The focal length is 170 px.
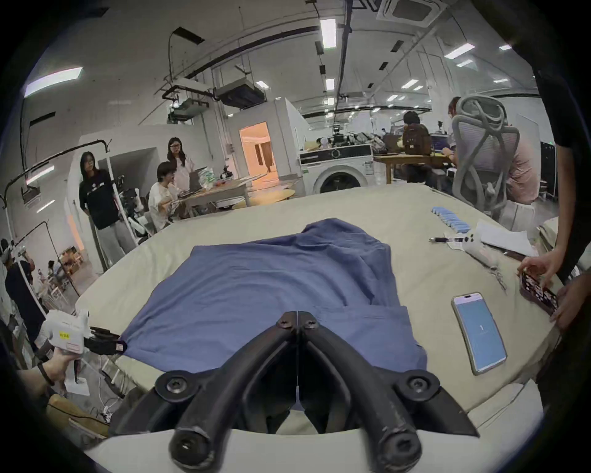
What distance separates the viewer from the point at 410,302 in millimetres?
252

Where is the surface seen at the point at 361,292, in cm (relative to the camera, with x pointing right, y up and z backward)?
(12.1, -10.2, -29.5)

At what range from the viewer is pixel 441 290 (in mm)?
244

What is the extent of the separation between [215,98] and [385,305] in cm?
664.1

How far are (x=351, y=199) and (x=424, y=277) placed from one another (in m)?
0.624

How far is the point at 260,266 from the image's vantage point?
1.444 feet

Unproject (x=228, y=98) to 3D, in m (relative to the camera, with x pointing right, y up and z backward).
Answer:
(-1.999, 4.149, -3.909)

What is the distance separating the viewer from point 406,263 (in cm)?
34.1

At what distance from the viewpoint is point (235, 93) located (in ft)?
12.484

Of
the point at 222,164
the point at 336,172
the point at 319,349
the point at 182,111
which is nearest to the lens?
the point at 319,349

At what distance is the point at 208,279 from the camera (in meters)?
0.436

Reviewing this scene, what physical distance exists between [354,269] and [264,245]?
0.279 meters

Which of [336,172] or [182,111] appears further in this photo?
[182,111]

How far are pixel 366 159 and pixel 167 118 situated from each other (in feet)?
21.157

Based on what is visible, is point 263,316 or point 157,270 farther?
point 157,270

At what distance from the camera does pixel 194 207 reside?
5.965 feet

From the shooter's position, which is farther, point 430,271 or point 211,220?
point 211,220

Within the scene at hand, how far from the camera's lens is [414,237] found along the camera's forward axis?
419 millimetres

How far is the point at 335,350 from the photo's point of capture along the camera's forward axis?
0.068m

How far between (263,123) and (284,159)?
156.9 centimetres

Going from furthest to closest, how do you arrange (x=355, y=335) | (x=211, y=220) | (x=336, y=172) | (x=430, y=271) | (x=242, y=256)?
(x=336, y=172) → (x=211, y=220) → (x=242, y=256) → (x=430, y=271) → (x=355, y=335)

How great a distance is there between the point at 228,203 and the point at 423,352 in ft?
13.379

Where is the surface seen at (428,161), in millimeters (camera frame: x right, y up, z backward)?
(1060, 600, -1048)
